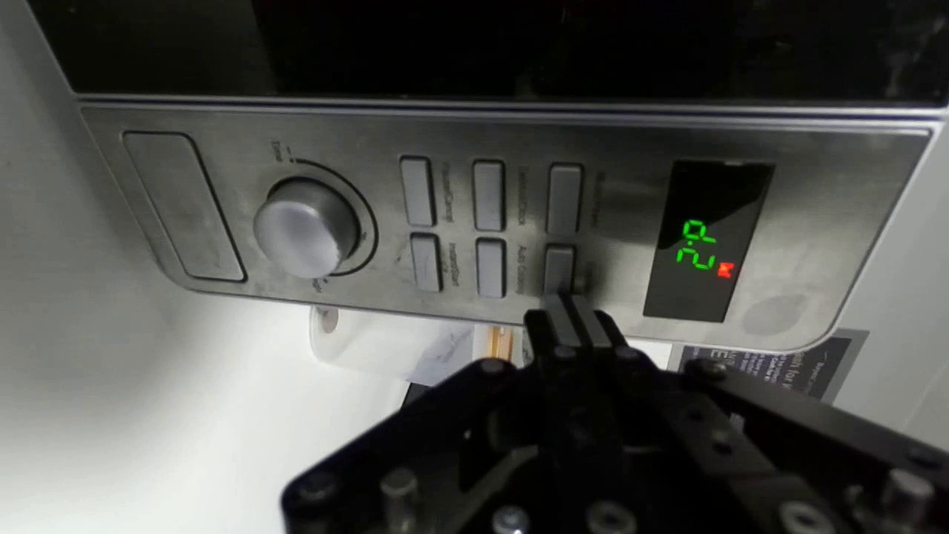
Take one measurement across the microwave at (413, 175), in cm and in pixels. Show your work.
True size ≈ 22.9 cm
Edge pixels: (113, 175), (913, 175)
Apparent size = 913 - 113 = 800 px
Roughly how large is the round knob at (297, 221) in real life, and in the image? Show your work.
True size ≈ 2.8 cm
Edge pixels: (269, 198), (343, 259)
Apparent size = sqrt((343 - 269)^2 + (259 - 198)^2) = 96 px
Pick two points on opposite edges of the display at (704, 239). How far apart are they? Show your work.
True size ≈ 2.4 cm
Edge pixels: (660, 230), (747, 248)
Apparent size = sqrt((747 - 660)^2 + (248 - 230)^2) = 89 px
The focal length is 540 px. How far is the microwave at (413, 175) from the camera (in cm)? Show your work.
Distance = focal length * true size / apparent size = 540 * 22.9 / 800 = 15.5 cm
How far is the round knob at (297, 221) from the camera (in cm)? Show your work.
Distance = focal length * true size / apparent size = 540 * 2.8 / 96 = 15.8 cm
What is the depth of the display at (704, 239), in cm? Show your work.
Distance = focal length * true size / apparent size = 540 * 2.4 / 89 = 14.6 cm
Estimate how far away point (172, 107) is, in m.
0.157
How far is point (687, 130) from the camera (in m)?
0.131
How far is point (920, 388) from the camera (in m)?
0.737
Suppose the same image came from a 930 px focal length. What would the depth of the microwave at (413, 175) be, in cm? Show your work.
Distance = focal length * true size / apparent size = 930 * 22.9 / 800 = 26.6 cm
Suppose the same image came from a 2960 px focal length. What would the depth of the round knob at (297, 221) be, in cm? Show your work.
Distance = focal length * true size / apparent size = 2960 * 2.8 / 96 = 86.3 cm
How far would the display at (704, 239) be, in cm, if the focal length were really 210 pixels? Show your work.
Distance = focal length * true size / apparent size = 210 * 2.4 / 89 = 5.7 cm
